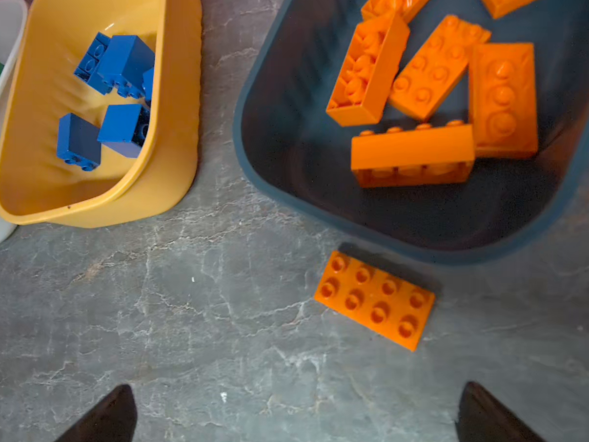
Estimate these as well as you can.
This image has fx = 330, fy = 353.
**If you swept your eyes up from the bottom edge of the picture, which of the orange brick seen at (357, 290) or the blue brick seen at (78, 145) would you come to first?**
the orange brick

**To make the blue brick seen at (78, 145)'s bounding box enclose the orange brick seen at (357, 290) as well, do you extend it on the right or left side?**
right

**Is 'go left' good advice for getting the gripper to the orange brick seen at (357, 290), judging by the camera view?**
no

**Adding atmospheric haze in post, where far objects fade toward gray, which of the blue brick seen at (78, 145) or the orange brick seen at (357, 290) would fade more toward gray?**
the blue brick

